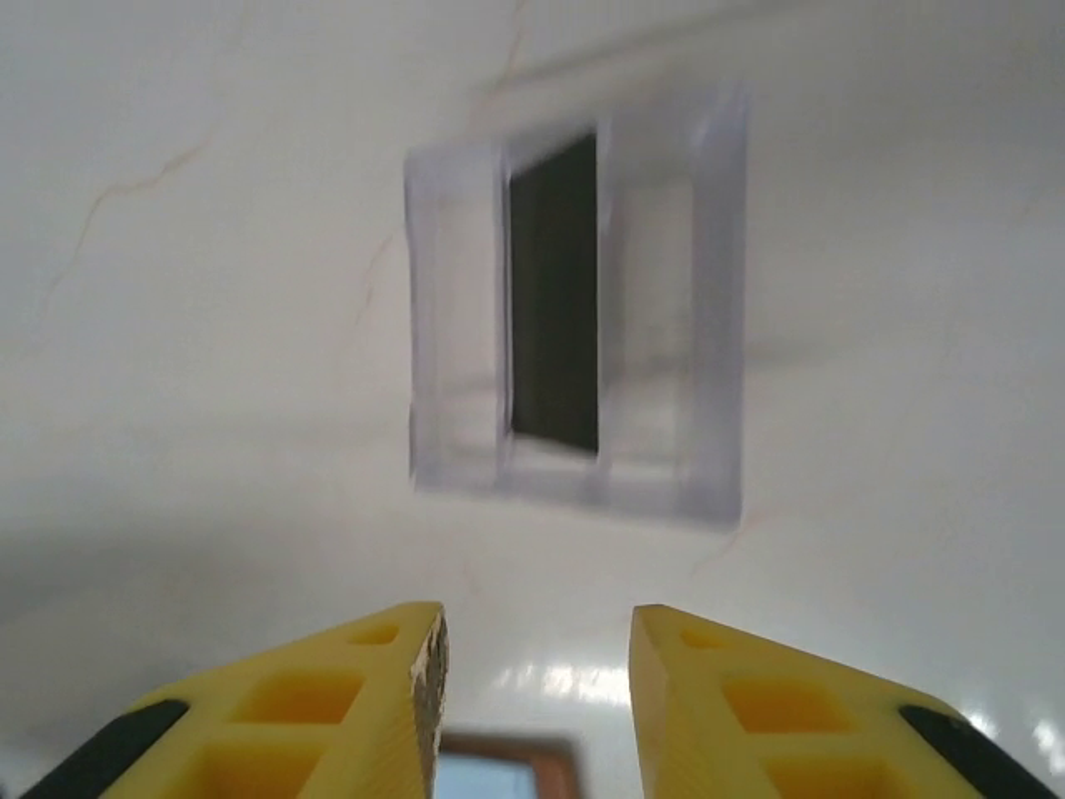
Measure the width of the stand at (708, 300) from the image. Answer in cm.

12 cm or so.

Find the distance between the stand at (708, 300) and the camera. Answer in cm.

That's 21 cm.

